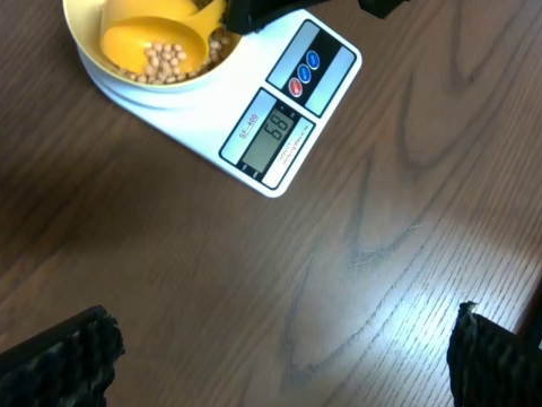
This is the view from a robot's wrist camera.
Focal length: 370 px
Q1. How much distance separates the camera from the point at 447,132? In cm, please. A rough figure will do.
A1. 33 cm

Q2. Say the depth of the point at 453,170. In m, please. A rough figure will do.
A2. 0.33 m

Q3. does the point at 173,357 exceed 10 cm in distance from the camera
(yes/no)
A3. yes

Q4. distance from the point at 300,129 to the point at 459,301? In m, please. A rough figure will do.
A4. 0.21 m

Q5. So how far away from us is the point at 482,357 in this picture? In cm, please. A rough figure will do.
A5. 8 cm

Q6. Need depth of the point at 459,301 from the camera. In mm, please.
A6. 318 mm

